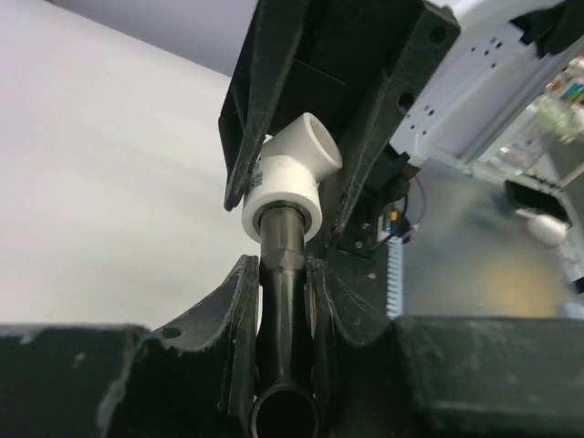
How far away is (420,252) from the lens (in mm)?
616

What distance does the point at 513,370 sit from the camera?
0.031m

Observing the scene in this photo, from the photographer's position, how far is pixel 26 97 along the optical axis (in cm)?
55.1

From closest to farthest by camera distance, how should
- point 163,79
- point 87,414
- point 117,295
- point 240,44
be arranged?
point 87,414, point 117,295, point 163,79, point 240,44

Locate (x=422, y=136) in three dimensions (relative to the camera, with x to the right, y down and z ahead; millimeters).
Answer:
(173, -113, 478)

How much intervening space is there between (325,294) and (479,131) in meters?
0.842

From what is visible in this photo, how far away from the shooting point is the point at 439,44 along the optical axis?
0.549ft

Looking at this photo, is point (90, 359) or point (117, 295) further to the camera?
point (117, 295)

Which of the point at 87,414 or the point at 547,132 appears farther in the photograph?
the point at 547,132

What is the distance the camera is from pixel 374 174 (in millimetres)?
521

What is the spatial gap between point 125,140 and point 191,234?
0.202m

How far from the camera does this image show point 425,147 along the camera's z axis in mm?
482

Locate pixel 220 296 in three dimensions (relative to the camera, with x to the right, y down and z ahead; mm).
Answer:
(-20, 21, 100)

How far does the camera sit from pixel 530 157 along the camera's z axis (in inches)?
33.56

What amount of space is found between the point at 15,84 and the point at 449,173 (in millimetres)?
831

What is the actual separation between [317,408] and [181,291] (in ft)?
1.216

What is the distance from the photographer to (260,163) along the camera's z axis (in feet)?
0.576

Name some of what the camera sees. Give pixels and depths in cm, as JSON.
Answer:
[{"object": "dark faucet", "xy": [284, 350], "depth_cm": 11.2}]
